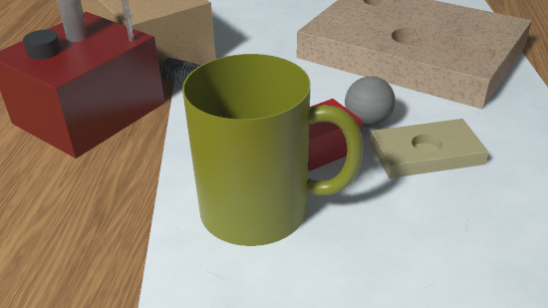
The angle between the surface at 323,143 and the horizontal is 90°.
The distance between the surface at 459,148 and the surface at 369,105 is 7 centimeters.
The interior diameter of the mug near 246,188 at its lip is 7 centimeters.
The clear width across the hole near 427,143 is 2 centimeters.
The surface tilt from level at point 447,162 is 89°.
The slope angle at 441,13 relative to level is 0°.
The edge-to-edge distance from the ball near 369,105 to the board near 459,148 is 1 centimeter.
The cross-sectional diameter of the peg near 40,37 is 3 centimeters.
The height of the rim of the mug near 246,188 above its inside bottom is 9 centimeters.
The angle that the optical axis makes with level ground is 37°.
